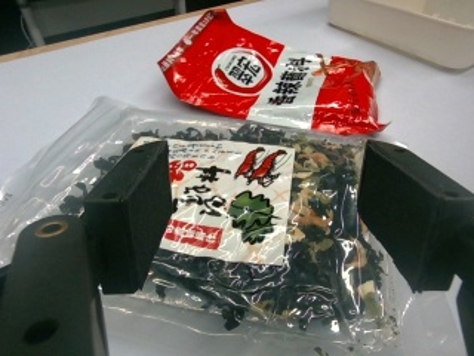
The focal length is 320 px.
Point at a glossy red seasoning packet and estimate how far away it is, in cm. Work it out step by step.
Pixel: (258, 80)
Opposite edges: (175, 46), (376, 116)
Apparent size = sqrt((376 - 175)^2 + (116 - 46)^2) = 213 px
Physical size ≈ 20.9 cm
Distance = focal length * physical size / apparent size = 320 * 20.9 / 213 = 31.4 cm
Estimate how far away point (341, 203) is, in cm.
19.6
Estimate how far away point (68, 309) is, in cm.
5.2
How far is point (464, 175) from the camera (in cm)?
25.1
